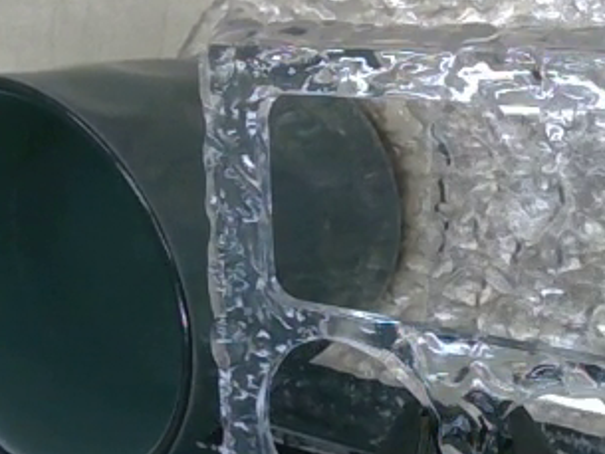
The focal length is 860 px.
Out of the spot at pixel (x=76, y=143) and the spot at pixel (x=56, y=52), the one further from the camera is the spot at pixel (x=56, y=52).
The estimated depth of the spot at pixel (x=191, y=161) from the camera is 17 centimetres.
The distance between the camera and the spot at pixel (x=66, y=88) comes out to 17 centimetres.
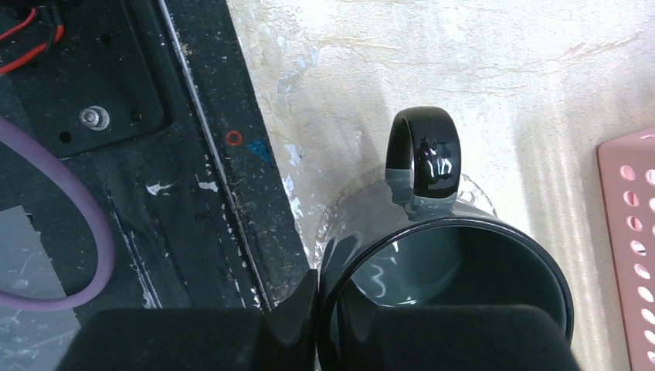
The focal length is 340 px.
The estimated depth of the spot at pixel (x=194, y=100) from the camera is 19 centimetres.
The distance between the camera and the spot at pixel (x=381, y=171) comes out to 20 centimetres.
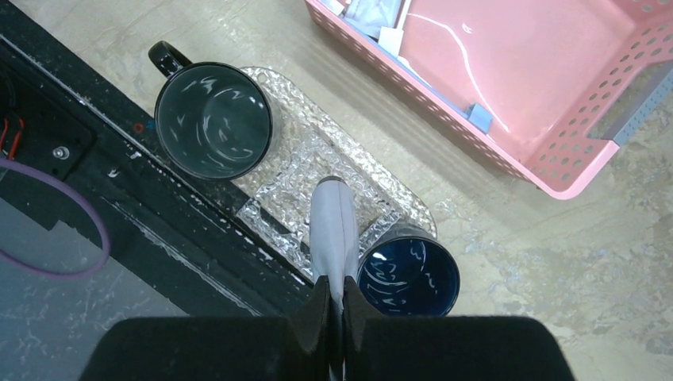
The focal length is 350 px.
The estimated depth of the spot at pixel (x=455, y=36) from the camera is 34 centimetres.
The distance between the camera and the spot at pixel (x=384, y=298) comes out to 35 centimetres.
